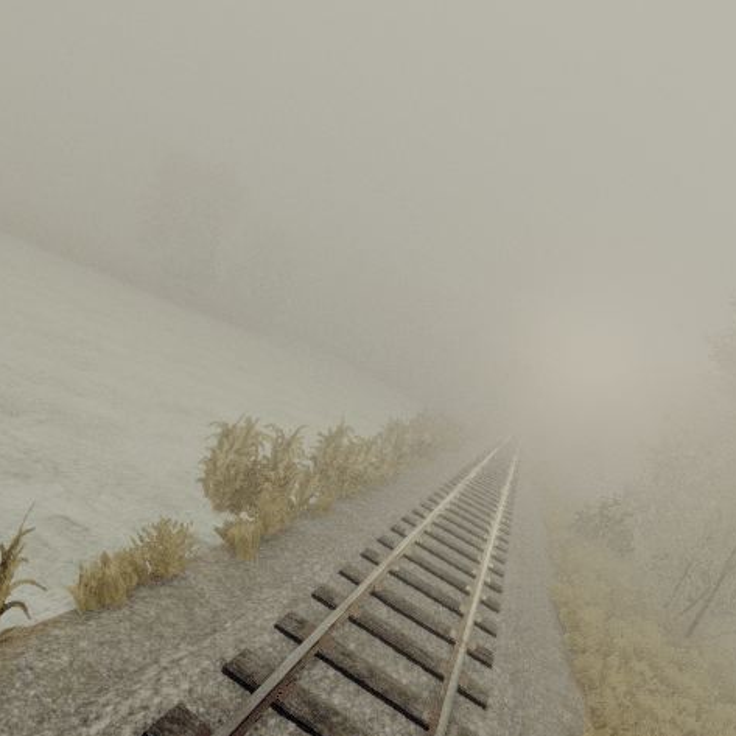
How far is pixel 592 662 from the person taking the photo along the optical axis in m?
8.27

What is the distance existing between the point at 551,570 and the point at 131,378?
13925 mm

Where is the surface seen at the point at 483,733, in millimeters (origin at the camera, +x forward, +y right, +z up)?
(5064, 1262, -4014)

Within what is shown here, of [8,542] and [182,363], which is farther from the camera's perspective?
[182,363]

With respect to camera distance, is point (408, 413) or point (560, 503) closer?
point (560, 503)

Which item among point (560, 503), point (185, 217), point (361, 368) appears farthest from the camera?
point (361, 368)

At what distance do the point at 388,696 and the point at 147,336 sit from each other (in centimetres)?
2209

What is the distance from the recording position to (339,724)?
4.28m

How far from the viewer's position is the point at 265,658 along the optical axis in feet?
15.7

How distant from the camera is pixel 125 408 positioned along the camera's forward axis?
12.9m

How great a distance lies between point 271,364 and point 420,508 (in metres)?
22.7

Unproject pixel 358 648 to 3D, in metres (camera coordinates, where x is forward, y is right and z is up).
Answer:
(5.62, -0.11, -3.34)

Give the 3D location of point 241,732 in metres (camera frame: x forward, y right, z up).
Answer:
(3.76, -1.00, -2.91)

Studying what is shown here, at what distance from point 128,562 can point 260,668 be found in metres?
2.07

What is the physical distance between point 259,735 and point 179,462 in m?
7.96

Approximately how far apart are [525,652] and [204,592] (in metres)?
5.31

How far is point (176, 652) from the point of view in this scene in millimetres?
4506

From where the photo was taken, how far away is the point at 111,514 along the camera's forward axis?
7.90 m

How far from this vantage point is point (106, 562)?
553 centimetres

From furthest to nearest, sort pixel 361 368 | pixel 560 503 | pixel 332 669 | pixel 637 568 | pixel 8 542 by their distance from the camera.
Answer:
pixel 361 368 → pixel 560 503 → pixel 637 568 → pixel 8 542 → pixel 332 669
